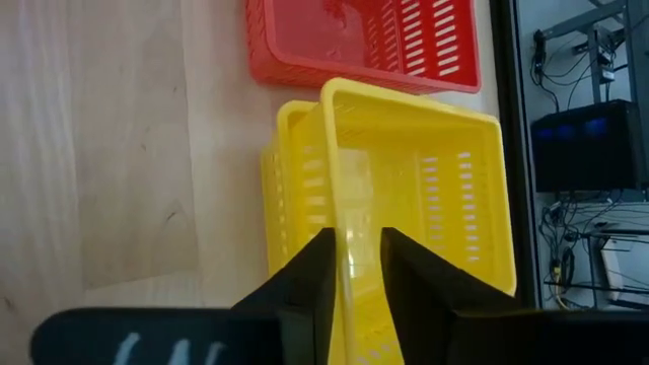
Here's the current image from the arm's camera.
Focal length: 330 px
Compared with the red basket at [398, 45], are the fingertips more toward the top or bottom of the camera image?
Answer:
The fingertips are nearer the bottom of the camera image than the red basket at [398, 45].
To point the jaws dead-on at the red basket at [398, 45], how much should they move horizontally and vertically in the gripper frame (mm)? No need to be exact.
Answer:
Correction is 43 mm right and 68 mm up.
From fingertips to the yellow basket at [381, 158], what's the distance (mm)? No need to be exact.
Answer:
The gap is 117 mm.
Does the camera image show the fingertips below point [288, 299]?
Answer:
No.
